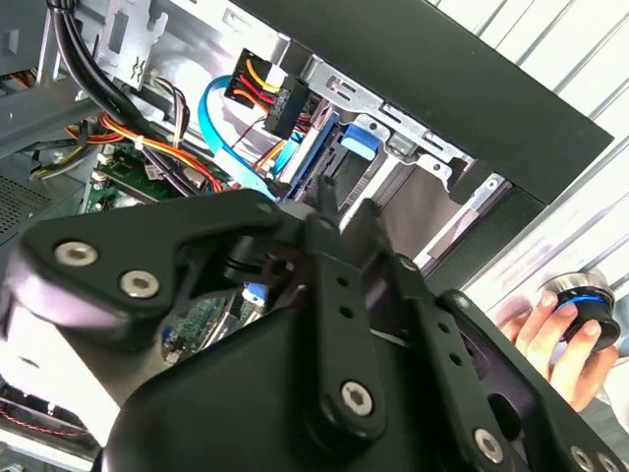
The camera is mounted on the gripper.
Based on this photo, what's the distance between the spot at pixel x=200, y=267 and the spot at pixel x=600, y=235?
1) 40 cm
2) 9 cm
3) 4 cm
4) 19 cm
Answer: 1) 40 cm
distance the spot at pixel x=184, y=79 and the spot at pixel x=492, y=252
1) 28 cm
2) 18 cm
Answer: 1) 28 cm
Along the viewing direction, how far away is the spot at pixel x=600, y=235?
1) 36 cm
2) 75 cm
Answer: 1) 36 cm
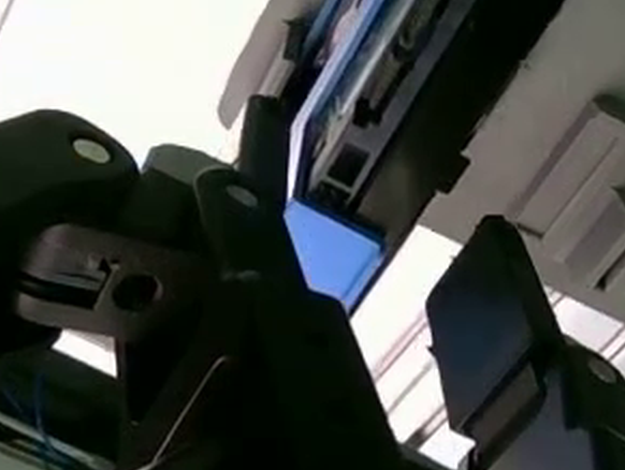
Based on this photo, what's the distance between the spot at pixel x=570, y=370 and the spot at pixel x=114, y=80?
1) 51 cm
2) 11 cm
3) 108 cm
4) 24 cm
Answer: 4) 24 cm
distance the spot at pixel x=222, y=189 and the spot at pixel x=346, y=108
1) 20 cm
2) 5 cm
3) 8 cm
4) 13 cm
Answer: 2) 5 cm
Along the viewing direction, how far away is the spot at pixel x=39, y=451?
1) 128 cm
2) 30 cm
3) 14 cm
4) 62 cm
Answer: 1) 128 cm
